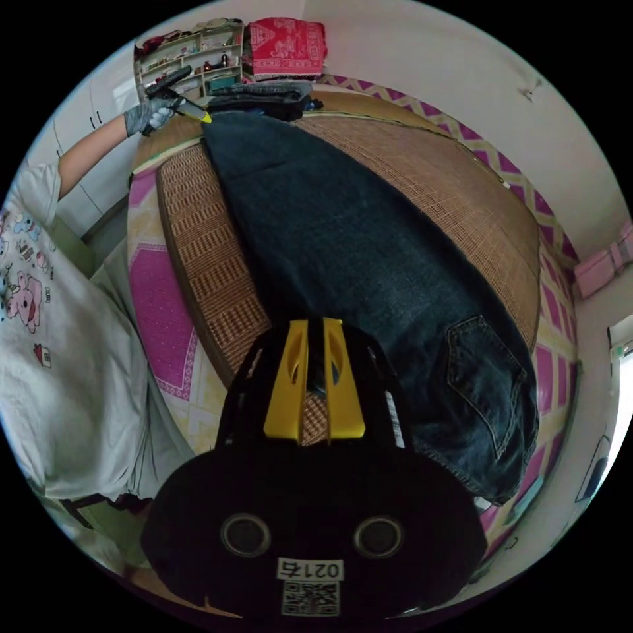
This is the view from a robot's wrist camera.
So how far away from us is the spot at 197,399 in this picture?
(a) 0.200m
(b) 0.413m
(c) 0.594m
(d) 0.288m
a
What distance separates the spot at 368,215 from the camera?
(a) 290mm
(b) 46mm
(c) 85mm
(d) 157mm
a
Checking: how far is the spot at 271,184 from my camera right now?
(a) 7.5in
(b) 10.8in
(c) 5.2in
b
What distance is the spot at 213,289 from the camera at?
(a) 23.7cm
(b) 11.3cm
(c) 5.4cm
a
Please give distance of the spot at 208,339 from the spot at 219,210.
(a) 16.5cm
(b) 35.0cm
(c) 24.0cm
c
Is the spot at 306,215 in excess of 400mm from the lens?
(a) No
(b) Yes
a
